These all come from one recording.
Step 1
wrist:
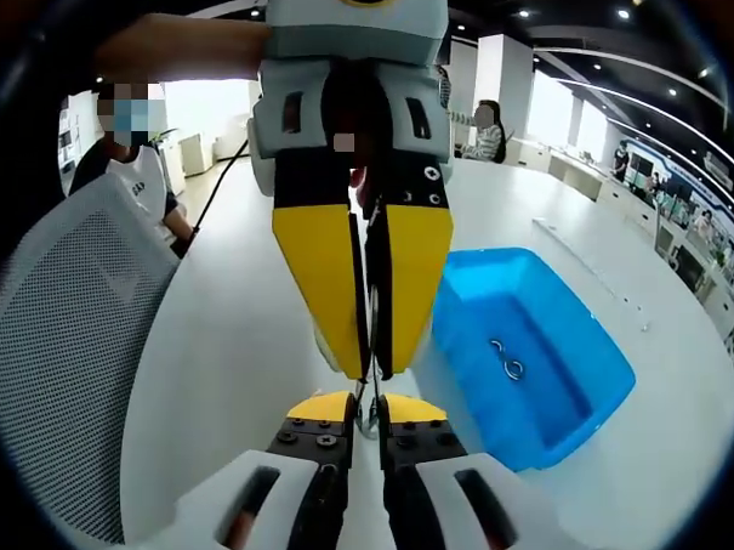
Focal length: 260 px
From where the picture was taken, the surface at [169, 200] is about 64.0 cm away.
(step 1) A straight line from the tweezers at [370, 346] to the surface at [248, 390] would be 13.1 cm long.
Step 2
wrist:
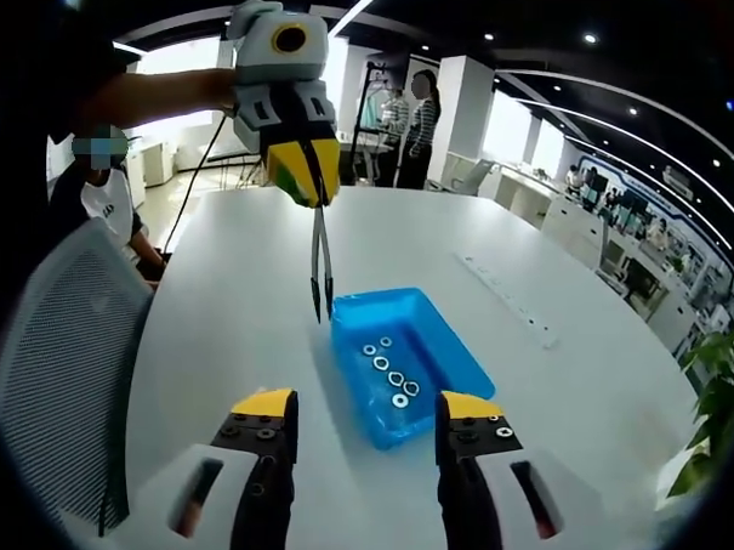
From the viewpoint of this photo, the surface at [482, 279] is 46.5 cm away.
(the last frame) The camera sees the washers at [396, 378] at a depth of 26.3 cm.
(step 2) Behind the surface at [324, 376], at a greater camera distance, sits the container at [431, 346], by 3.9 cm.
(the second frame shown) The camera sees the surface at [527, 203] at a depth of 275.4 cm.
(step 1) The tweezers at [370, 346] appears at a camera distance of 6.7 cm.
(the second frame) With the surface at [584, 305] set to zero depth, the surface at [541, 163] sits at 398.3 cm.
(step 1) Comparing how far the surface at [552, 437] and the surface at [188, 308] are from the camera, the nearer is the surface at [552, 437].
